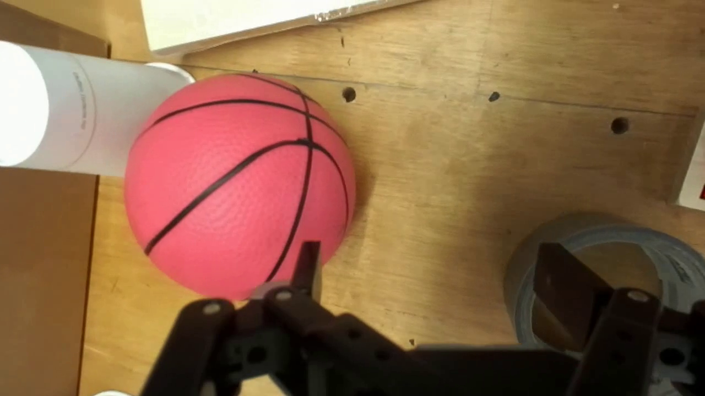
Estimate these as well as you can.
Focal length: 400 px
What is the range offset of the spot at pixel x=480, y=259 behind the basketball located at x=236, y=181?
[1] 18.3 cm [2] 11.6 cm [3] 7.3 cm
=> 3
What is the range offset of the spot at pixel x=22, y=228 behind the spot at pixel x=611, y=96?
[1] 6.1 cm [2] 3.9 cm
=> 2
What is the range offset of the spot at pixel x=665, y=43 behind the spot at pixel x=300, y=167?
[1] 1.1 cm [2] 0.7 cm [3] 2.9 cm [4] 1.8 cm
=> 3
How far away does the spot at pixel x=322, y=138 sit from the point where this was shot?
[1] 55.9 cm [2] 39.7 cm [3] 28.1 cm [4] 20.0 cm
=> 4
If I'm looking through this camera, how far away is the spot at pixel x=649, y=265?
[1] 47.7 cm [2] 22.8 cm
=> 2
